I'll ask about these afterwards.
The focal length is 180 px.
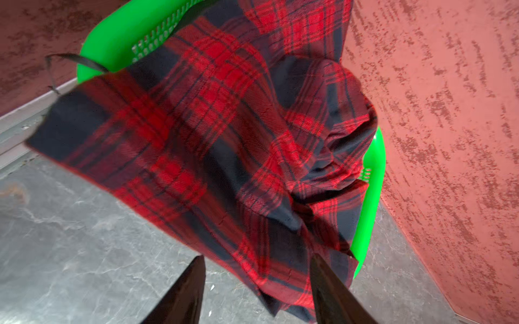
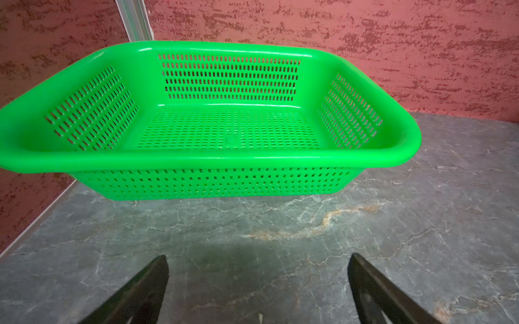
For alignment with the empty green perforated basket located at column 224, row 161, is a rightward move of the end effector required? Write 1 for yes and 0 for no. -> 0
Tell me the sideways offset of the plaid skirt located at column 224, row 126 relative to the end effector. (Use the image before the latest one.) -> Something like 1.0 inches left.
